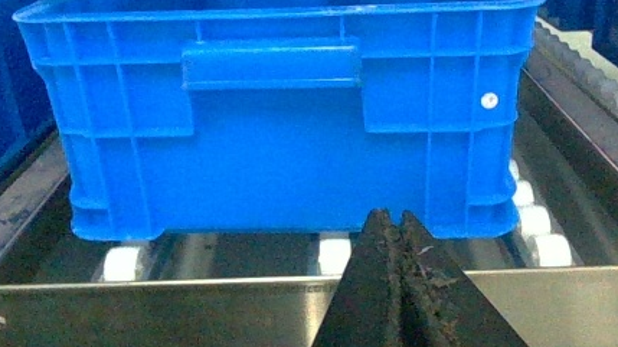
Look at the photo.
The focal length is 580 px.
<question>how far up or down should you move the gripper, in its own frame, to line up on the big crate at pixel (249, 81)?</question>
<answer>3.4 in down</answer>
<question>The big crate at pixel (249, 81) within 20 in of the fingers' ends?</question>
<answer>Yes</answer>
